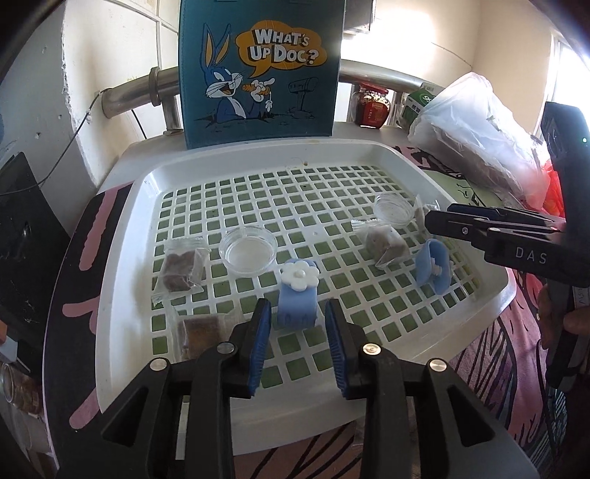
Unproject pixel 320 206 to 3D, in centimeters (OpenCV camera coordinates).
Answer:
(2.2, -3.7, 20.5)

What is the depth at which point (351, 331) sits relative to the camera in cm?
8.9

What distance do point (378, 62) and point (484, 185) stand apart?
5.061ft

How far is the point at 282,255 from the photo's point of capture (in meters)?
0.165

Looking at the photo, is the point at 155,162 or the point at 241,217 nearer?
the point at 241,217

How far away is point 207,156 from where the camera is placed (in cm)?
21.3

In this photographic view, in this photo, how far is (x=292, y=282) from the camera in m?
0.119

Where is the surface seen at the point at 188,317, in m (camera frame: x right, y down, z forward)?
(-0.057, 0.037, 0.106)

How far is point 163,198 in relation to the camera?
20.3 centimetres

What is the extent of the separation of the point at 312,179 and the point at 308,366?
183 millimetres

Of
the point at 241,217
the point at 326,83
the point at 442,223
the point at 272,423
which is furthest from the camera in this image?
the point at 326,83

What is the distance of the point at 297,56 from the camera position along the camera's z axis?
0.264 metres

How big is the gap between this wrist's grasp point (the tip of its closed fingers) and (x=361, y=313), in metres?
0.043

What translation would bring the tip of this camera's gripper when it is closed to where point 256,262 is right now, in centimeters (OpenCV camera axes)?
(-2.8, -2.4, 2.7)

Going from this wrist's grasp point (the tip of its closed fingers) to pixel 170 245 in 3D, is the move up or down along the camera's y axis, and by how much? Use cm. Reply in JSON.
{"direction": "up", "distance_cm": 3.6}

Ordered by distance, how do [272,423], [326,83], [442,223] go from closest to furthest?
1. [272,423]
2. [442,223]
3. [326,83]

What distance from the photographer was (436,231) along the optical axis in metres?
0.152

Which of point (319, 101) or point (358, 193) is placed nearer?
point (358, 193)

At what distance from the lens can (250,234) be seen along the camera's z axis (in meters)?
0.176

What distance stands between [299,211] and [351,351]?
5.60 inches

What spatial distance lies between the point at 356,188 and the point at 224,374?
21.6cm

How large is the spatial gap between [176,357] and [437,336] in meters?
0.167

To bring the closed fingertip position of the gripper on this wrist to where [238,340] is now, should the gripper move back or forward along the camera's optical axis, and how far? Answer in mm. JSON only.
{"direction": "back", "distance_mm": 42}

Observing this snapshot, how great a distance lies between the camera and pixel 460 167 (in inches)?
12.39

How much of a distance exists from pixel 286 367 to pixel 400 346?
71 mm

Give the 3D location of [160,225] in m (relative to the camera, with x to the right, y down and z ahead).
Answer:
(-0.121, -0.019, 0.176)

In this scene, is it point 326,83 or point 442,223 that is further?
point 326,83
